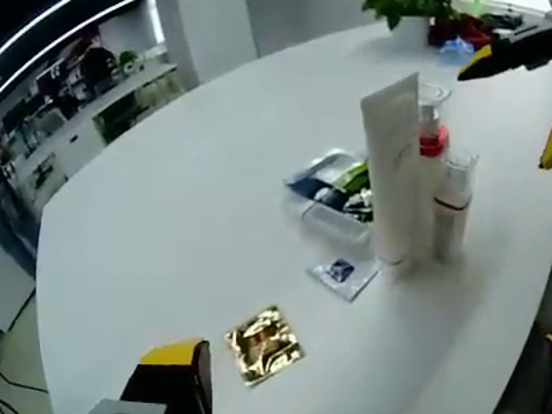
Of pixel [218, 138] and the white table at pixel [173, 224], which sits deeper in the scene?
pixel [218, 138]
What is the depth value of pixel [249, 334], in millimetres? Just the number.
267
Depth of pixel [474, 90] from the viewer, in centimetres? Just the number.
51.4
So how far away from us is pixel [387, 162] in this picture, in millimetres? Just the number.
168
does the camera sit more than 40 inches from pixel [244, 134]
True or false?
False.
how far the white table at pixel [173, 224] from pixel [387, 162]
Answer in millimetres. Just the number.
357
